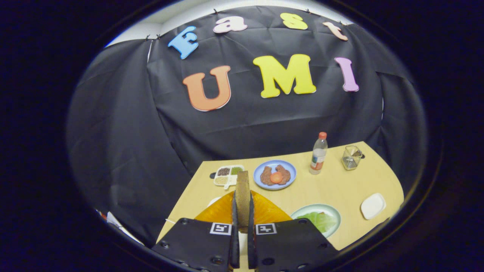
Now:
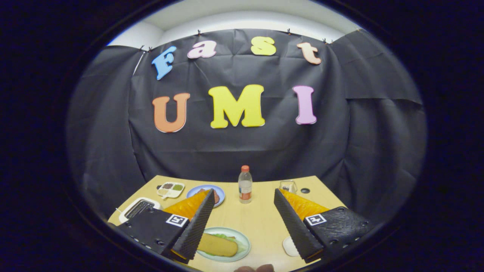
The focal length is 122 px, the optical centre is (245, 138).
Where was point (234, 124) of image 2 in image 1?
[286, 91]
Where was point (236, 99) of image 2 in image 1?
[285, 67]
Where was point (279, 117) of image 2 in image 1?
[329, 84]
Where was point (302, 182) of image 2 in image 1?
[354, 148]
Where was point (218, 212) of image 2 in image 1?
[295, 190]
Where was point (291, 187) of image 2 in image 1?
[353, 151]
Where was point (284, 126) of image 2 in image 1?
[334, 92]
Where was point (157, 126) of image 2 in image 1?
[195, 106]
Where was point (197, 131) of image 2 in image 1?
[245, 104]
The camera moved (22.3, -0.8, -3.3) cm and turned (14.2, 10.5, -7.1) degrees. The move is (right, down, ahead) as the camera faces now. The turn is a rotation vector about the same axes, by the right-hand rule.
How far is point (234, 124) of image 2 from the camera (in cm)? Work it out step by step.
In image 1: (286, 91)
Lens distortion: too large to triangulate
Estimated depth ≈ 78.7 cm
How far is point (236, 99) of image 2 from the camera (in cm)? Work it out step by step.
In image 1: (285, 67)
Lens distortion: too large to triangulate
Estimated depth ≈ 74.8 cm
